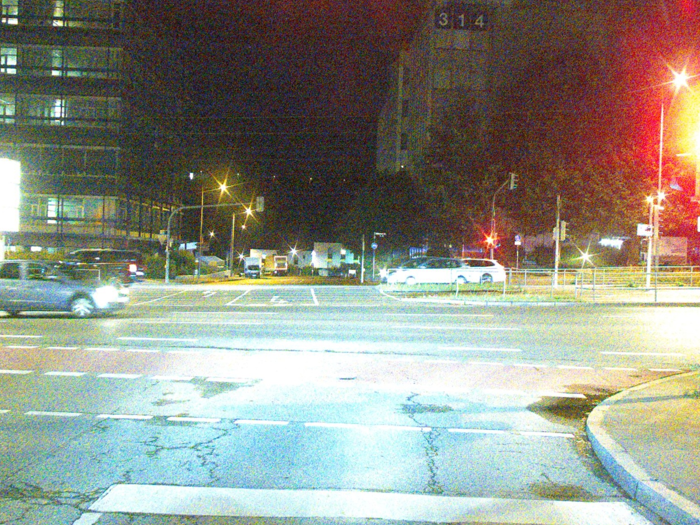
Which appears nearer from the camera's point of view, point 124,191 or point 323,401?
point 323,401

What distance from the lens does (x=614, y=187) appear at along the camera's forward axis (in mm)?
49932

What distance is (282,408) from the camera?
299 inches

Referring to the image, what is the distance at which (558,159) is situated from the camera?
175 feet

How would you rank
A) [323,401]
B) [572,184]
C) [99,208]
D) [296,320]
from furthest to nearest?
[99,208]
[572,184]
[296,320]
[323,401]

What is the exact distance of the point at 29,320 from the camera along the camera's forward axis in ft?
59.8

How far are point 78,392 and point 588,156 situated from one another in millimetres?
49992

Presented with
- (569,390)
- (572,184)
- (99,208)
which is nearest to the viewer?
(569,390)

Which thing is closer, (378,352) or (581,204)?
(378,352)

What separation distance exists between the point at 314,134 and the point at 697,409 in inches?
985

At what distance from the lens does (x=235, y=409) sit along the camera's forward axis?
757cm

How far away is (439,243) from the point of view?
63.4m

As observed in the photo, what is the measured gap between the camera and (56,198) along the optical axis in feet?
193

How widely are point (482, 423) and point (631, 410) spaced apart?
69.6 inches

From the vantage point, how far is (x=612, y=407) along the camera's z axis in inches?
315

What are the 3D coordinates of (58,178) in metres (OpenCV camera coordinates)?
(-23.66, -6.49, 59.17)

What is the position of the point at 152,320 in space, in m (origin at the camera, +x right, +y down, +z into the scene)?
(-4.86, 1.35, 17.93)

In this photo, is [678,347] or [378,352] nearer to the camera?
[378,352]

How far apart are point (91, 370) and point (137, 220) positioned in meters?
57.3

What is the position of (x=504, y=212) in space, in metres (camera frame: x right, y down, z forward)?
(13.27, -4.09, 62.14)

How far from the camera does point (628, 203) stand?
5010 centimetres

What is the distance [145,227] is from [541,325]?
5496 cm

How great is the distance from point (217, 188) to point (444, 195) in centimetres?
2543
